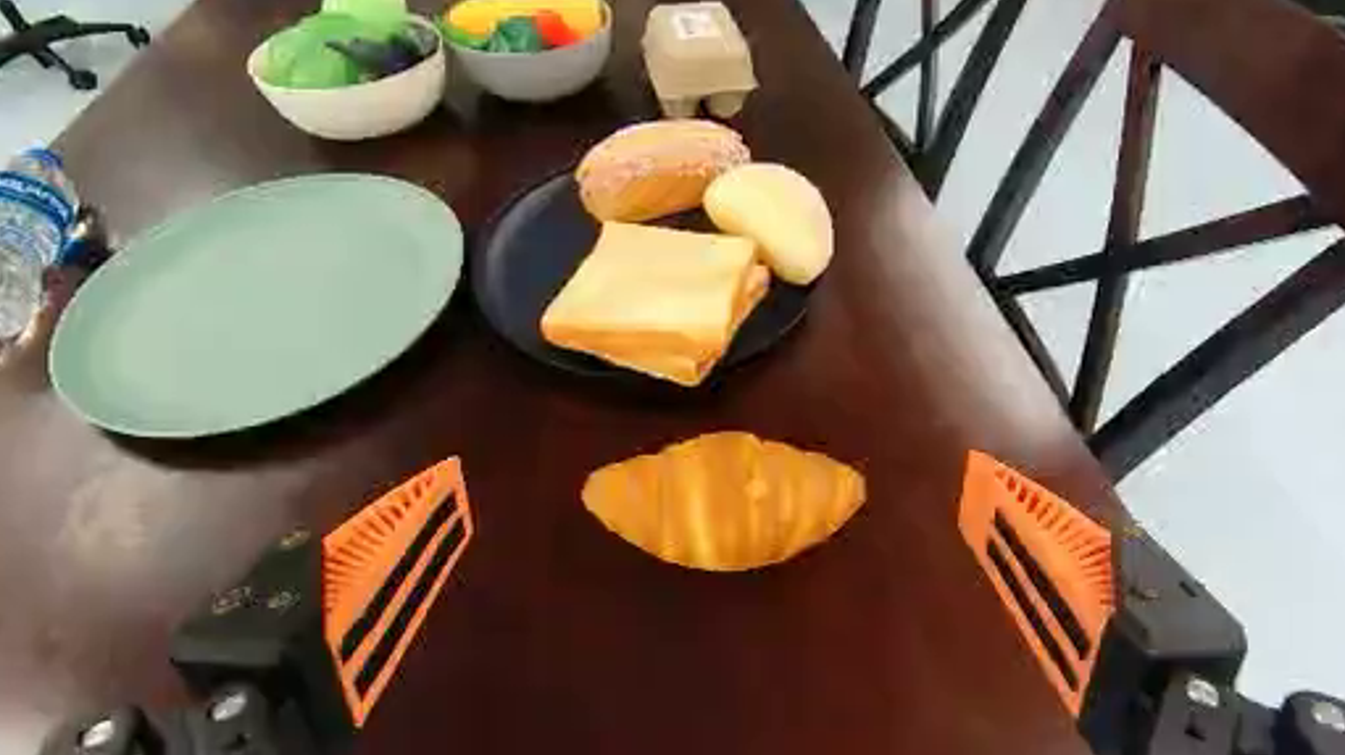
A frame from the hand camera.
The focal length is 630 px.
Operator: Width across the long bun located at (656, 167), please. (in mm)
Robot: 73 mm
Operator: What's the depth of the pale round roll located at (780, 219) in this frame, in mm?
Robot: 428 mm
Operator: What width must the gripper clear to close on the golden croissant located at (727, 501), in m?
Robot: 0.066 m
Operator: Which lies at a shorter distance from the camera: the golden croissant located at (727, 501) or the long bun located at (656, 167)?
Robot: the golden croissant
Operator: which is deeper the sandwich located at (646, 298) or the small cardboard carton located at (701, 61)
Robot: the small cardboard carton
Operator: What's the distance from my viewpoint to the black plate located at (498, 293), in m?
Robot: 0.434 m
